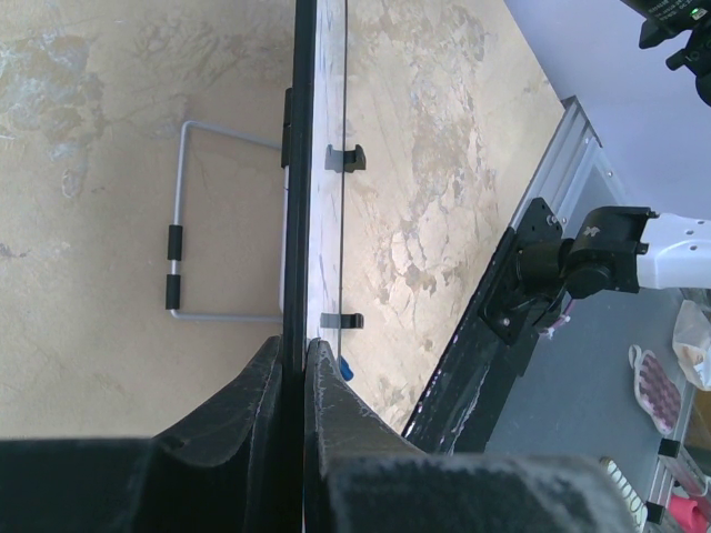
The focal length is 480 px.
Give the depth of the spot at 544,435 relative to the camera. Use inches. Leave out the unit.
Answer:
24.6
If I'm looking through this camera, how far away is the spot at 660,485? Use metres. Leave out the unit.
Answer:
0.821
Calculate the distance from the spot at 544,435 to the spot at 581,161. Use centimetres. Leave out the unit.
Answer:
40.0
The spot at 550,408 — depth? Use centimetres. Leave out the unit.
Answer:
63.6
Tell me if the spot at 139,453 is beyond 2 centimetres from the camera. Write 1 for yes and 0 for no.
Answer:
1
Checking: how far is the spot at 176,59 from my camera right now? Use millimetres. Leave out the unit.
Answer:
365
